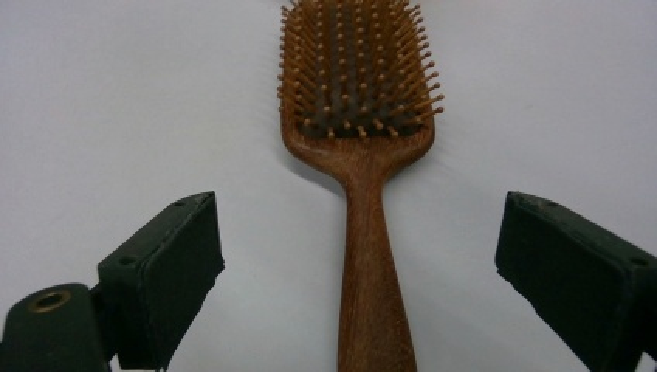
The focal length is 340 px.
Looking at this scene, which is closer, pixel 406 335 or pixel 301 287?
pixel 406 335

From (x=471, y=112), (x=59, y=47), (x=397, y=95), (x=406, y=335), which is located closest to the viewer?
(x=406, y=335)

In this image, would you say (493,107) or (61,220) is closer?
(61,220)

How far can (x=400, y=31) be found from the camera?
19.4 cm

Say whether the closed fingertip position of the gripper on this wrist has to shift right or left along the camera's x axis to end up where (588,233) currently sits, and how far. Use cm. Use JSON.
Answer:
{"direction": "right", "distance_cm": 4.7}

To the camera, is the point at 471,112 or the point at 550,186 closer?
the point at 550,186

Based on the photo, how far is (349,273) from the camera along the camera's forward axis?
141 millimetres

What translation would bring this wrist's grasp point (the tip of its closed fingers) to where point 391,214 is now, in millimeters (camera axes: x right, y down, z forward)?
(23, 8, 58)

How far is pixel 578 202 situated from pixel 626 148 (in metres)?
0.052

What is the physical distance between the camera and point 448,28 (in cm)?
24.0

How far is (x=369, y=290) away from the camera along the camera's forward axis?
136mm

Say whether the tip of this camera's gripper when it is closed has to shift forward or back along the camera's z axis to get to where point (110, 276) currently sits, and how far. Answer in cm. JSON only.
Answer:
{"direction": "back", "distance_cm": 5.2}

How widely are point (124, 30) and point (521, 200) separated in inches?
10.61

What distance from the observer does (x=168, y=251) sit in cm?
6.9

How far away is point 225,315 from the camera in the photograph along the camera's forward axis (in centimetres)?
14.7

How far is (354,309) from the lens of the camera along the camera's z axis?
5.23 inches

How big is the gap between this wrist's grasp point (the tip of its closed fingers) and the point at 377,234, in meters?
0.041

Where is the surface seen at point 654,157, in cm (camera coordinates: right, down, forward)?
(18.3, -1.6, 18.7)

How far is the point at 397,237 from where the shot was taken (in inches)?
6.49

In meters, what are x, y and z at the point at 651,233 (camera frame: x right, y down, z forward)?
(0.161, 0.024, 0.166)

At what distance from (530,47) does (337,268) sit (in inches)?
8.09

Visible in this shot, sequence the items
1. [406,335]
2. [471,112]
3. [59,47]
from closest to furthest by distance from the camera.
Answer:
[406,335]
[471,112]
[59,47]

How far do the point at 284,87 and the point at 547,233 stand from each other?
0.142 metres

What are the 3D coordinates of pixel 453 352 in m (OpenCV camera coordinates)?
(0.053, 0.070, 0.141)

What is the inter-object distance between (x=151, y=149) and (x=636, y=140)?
0.909 ft

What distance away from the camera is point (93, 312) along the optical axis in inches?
2.25

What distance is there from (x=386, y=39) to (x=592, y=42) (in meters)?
0.157
